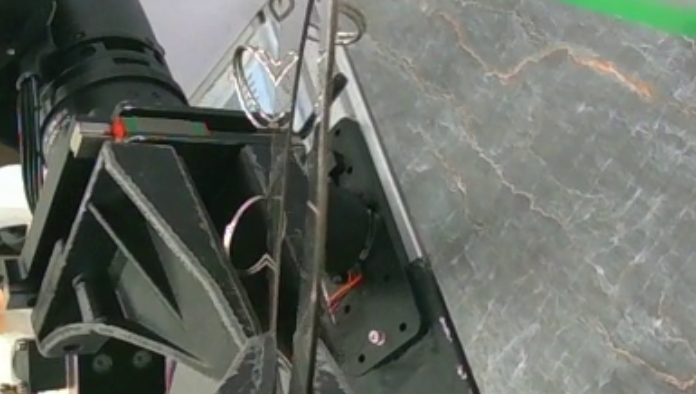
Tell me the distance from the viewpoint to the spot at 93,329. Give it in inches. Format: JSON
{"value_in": 9.5}
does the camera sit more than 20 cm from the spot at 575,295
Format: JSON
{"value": true}
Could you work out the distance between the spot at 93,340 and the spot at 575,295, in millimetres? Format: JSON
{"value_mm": 264}
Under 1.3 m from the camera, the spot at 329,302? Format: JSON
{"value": true}
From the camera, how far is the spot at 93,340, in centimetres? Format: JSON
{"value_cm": 27.3}
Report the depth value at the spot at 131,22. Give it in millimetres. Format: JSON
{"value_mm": 298}
